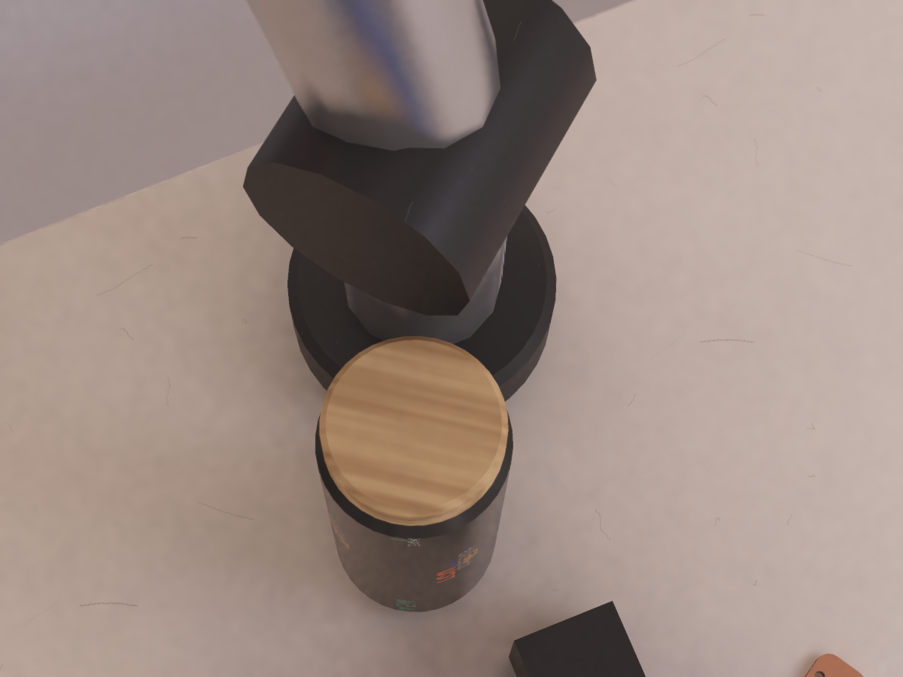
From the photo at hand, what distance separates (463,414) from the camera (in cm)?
47.5

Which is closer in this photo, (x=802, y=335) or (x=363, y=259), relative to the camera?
(x=363, y=259)

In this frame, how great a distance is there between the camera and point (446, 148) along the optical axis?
1.506ft

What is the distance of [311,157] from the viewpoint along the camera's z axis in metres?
0.456

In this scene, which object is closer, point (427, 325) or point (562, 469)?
point (427, 325)

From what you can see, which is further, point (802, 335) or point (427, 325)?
point (802, 335)

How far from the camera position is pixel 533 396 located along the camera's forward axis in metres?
0.633

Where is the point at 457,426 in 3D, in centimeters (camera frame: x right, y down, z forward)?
(0.2, 2.6, 47.3)

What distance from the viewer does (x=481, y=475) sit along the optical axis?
0.468 meters

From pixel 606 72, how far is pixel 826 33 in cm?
9.8

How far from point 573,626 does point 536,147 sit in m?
0.180

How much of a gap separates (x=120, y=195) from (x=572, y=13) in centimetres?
29.8

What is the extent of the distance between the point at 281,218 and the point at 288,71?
0.073 m

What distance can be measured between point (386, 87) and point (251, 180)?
0.071 m

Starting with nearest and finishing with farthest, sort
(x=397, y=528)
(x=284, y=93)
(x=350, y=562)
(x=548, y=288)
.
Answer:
1. (x=397, y=528)
2. (x=350, y=562)
3. (x=548, y=288)
4. (x=284, y=93)

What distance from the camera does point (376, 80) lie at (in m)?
0.426

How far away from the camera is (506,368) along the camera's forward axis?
1.971ft

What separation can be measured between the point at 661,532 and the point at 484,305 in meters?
0.114

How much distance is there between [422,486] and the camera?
467 mm

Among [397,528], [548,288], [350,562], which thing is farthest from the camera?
[548,288]

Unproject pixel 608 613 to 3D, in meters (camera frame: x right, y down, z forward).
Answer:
(0.055, 0.097, 0.566)

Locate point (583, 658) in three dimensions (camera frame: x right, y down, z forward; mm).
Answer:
(46, 112, 561)

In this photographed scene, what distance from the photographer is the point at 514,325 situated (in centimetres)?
60.6
